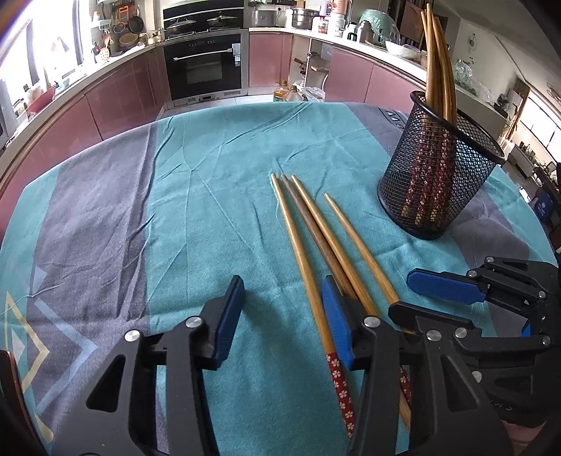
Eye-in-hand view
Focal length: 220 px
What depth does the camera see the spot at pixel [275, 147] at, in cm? 20.9
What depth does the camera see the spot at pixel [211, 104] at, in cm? 182.9
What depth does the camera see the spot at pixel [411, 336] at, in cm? 6.9
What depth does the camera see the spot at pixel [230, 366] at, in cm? 9.7
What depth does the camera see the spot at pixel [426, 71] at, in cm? 45.4
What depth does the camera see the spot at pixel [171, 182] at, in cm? 17.2
